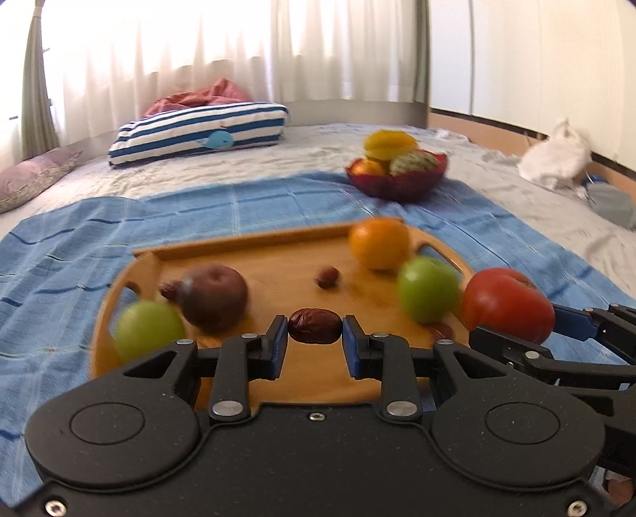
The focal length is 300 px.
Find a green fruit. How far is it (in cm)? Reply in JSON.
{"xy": [146, 325], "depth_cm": 18.2}
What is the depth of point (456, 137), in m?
1.229
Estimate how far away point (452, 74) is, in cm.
123.4
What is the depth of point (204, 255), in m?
0.364
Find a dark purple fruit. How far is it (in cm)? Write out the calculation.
Position in the image: (310, 325)
Endpoints: (314, 343), (315, 308)
Span in pixels = sqrt((315 - 314)^2 + (343 - 308)^2) = 35 px
Real span: about 1.9 cm
Depth = focal length * real span / span in pixels = 300 * 1.9 / 35 = 16.3 cm
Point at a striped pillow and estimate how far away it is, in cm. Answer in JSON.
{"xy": [199, 130], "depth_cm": 95.4}
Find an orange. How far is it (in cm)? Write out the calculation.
Position in the image: (378, 241)
Endpoints: (349, 246), (409, 241)
Span in pixels = sqrt((409 - 349)^2 + (246 - 241)^2) = 60 px
Real span: about 6.6 cm
Depth = focal length * real span / span in pixels = 300 * 6.6 / 60 = 33.0 cm
